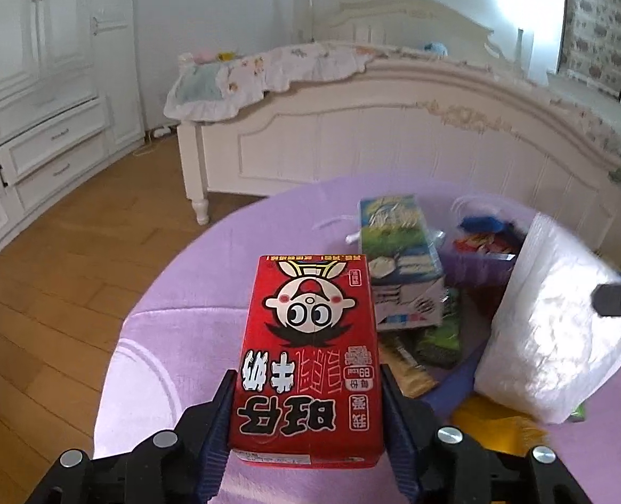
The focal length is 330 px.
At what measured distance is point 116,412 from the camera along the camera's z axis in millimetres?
143

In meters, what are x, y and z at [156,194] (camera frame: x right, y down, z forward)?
(-0.806, -0.325, 1.594)

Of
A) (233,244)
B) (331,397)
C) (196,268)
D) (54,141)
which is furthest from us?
(54,141)

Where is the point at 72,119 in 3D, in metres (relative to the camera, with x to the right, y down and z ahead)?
(-1.456, -0.883, 1.526)

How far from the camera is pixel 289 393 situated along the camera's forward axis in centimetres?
9.4

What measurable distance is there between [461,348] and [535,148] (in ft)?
3.519

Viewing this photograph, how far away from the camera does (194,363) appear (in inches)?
7.12

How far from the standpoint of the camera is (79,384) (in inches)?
27.77

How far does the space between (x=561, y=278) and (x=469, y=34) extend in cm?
315.9

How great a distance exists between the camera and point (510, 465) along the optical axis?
0.059m

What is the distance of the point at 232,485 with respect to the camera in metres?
0.123

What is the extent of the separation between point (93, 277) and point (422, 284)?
4.150ft

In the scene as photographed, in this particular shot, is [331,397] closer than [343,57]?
Yes

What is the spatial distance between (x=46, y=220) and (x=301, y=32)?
2.590 m

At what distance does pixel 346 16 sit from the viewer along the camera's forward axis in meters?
2.403

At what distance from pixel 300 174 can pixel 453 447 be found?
1173mm

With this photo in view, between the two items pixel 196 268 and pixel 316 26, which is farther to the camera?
pixel 316 26

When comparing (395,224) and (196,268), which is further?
(196,268)

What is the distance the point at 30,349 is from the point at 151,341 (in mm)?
1045

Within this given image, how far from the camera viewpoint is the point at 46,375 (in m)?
0.706

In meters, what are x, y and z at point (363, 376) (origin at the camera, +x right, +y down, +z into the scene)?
(0.017, 0.039, 0.097)

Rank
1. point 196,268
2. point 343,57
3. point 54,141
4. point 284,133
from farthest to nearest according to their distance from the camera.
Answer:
point 54,141 > point 284,133 > point 343,57 > point 196,268

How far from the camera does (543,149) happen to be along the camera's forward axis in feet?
2.913
